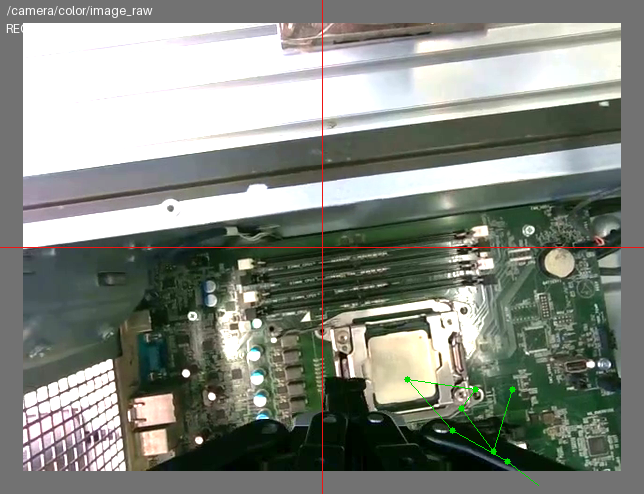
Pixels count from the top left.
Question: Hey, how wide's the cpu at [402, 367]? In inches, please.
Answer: 1.7 inches

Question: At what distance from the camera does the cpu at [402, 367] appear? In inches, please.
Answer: 9.2 inches

